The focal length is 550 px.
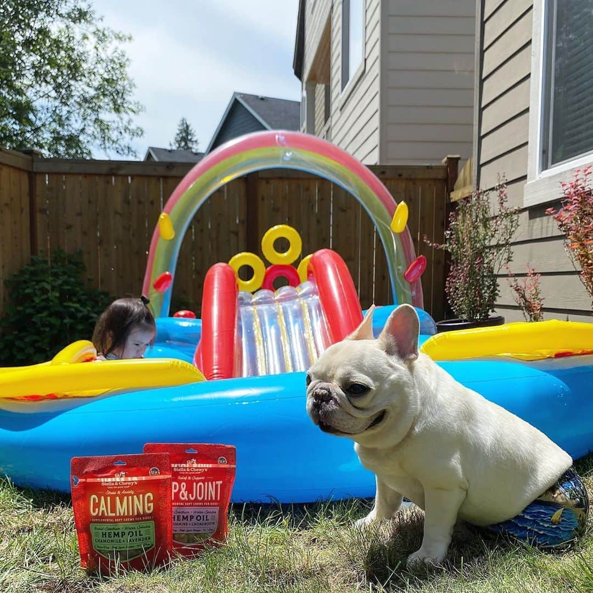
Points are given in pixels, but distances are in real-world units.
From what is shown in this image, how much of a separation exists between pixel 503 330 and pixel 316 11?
12.5m

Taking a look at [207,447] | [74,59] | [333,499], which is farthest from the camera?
[74,59]

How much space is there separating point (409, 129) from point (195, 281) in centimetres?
334

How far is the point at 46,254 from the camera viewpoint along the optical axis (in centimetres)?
674

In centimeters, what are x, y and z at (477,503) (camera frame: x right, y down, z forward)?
(55, 63, 168)

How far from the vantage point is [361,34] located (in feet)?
26.5

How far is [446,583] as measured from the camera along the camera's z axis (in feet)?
5.08

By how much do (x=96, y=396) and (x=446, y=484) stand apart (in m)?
1.45

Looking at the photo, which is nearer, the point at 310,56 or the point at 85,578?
the point at 85,578

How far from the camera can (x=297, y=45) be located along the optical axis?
1650 cm

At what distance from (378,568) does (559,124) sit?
340cm

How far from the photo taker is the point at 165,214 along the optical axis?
15.3 ft

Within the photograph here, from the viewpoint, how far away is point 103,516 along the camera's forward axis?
1.75 m

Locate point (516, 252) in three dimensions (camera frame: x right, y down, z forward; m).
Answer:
(1.84, -0.37, 4.64)

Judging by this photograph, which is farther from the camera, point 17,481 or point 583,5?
point 583,5

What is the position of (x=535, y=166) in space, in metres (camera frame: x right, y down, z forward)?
(1.78, -0.97, 4.12)

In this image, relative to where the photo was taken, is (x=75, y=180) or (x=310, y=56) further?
(x=310, y=56)

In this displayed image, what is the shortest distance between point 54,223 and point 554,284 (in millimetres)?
5564

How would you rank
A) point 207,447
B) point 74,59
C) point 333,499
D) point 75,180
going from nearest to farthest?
1. point 207,447
2. point 333,499
3. point 75,180
4. point 74,59

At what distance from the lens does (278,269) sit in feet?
16.4

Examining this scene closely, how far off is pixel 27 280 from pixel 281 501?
493 cm

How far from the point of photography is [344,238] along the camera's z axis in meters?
7.20

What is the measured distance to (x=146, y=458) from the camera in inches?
69.9
